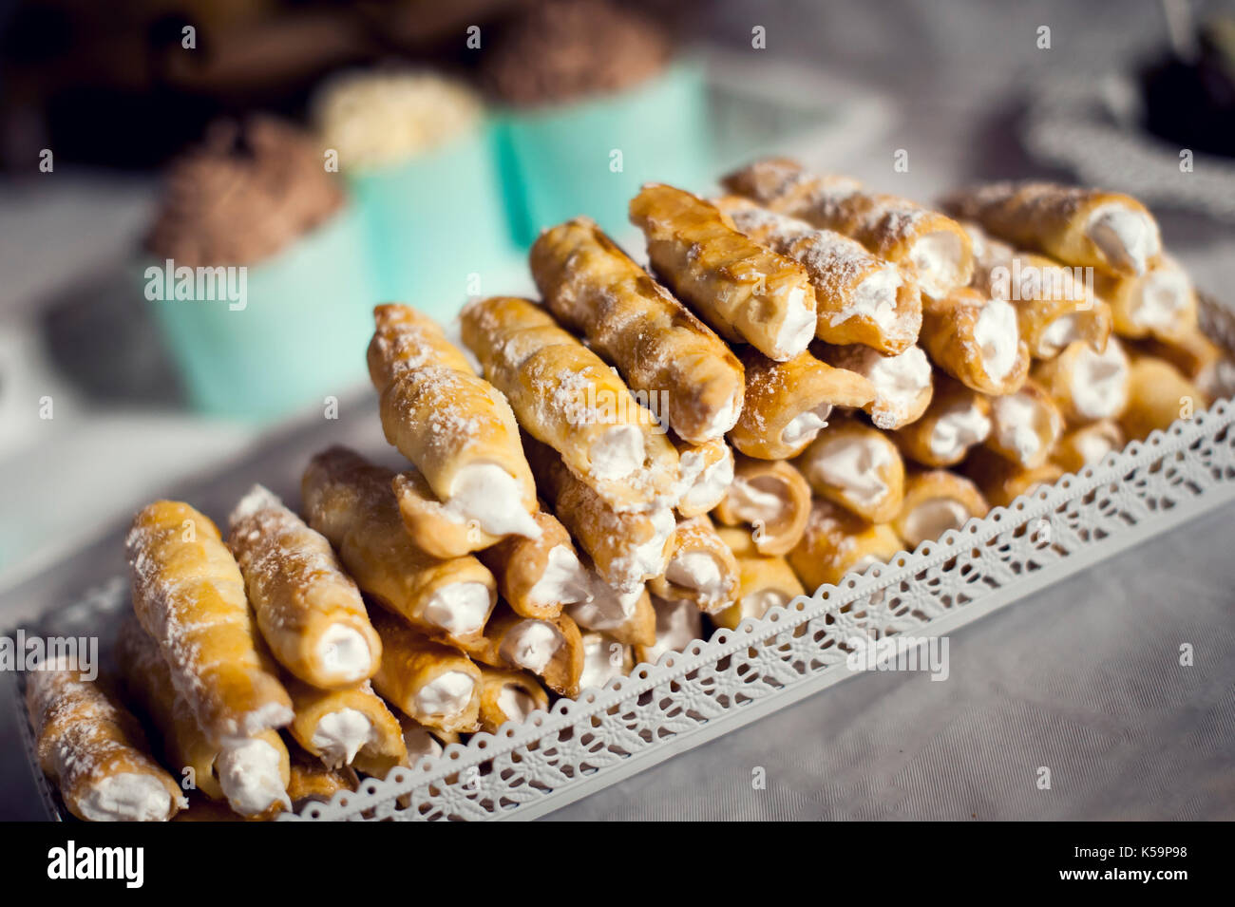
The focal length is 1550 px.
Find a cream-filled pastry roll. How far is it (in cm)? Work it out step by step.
Pixel: (864, 219)
Edges: (731, 173), (971, 264)
Apparent size = sqrt((971 - 731)^2 + (264 - 173)^2) = 257 px
Actual size: about 8.5 cm
Depth = focal length * actual size / apparent size = 1550 * 8.5 / 257 = 51.3 cm
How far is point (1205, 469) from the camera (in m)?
0.55
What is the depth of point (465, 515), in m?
0.45
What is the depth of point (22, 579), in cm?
67.9
